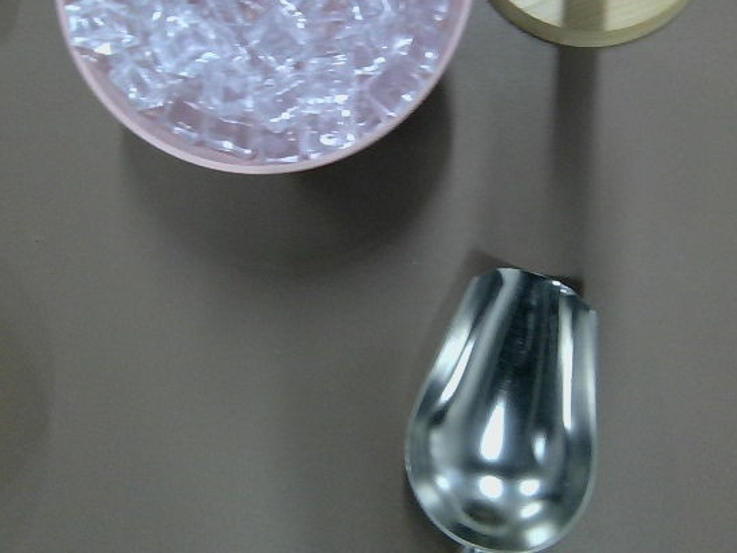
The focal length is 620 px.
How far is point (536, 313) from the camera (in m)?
0.350
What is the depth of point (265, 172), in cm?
29.3
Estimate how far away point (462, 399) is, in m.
0.337
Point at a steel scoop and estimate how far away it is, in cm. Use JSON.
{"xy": [501, 429], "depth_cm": 33.8}
